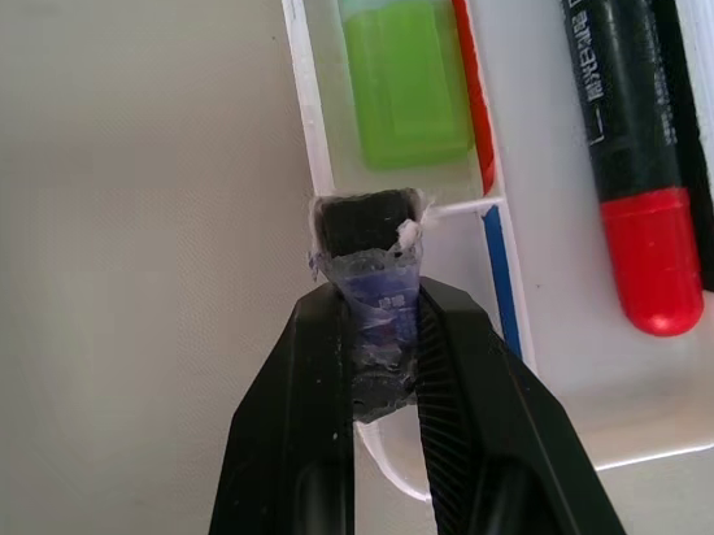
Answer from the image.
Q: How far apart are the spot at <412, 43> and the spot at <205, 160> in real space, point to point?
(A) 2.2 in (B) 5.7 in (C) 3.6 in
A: (A) 2.2 in
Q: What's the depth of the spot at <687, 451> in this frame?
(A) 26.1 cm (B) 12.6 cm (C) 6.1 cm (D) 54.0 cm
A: (B) 12.6 cm
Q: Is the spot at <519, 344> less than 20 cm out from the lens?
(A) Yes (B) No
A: (A) Yes
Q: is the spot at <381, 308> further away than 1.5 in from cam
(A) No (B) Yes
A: (B) Yes
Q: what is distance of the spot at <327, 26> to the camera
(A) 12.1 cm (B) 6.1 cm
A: (A) 12.1 cm
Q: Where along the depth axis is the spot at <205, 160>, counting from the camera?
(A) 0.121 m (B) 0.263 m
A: (A) 0.121 m
